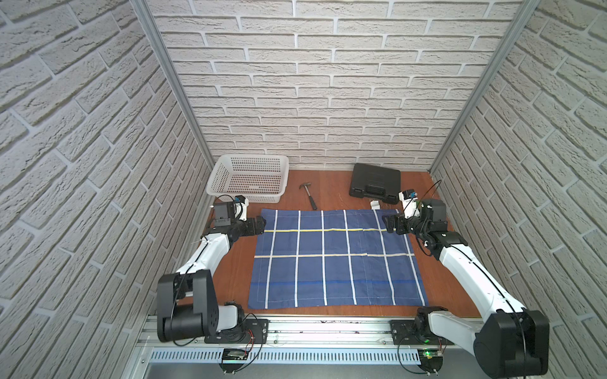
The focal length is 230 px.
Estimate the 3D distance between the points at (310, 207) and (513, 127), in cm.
80.0
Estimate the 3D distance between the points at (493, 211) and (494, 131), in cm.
29.7
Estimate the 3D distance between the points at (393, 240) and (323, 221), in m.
0.304
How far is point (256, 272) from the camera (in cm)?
88.5
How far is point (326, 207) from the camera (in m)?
1.087
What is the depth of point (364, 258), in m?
0.926
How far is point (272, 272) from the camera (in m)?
0.897
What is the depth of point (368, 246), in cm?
94.0
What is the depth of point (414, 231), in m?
0.706
